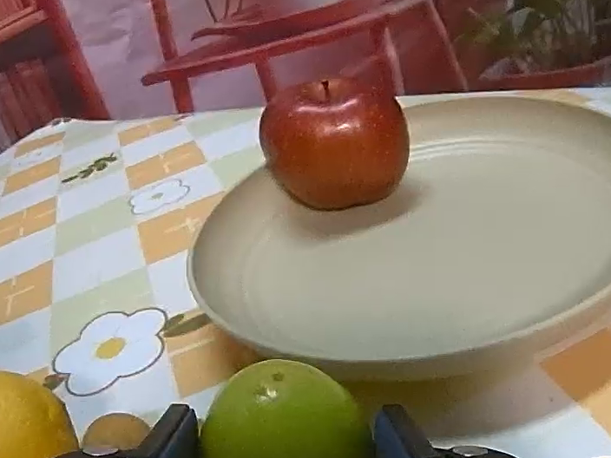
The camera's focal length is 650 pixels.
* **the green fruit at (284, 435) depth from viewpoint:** 132mm
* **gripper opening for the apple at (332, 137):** 65mm
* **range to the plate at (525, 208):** 257mm
